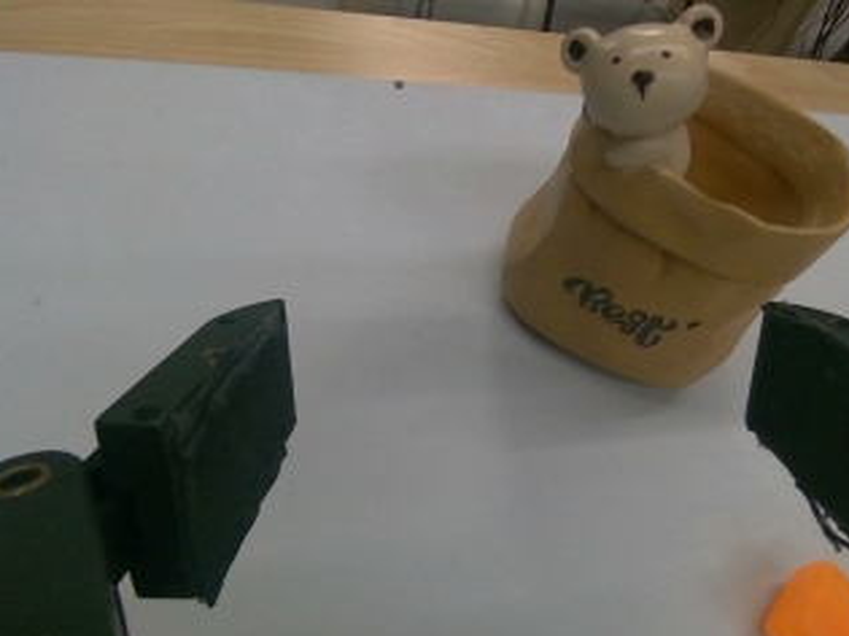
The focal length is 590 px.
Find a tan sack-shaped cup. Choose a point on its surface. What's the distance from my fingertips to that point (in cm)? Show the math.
Where the fingertips would meet: pixel (512, 333), depth ≈ 11.2 cm
Tan sack-shaped cup: pixel (653, 251), depth ≈ 15.5 cm
Forward = object depth - fingertip depth = 15.5 - 11.2 = 4.3 cm
Right of the fingertips ≈ 4.1 cm
Down from the fingertips ≈ -2.1 cm
Total distance = √(forward² + right² + down²) = √(4.3² + 4.1² + (-2.1)²) = 6.3 cm
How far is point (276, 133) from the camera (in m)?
0.243
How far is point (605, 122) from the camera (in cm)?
13.6
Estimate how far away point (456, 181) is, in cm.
24.6
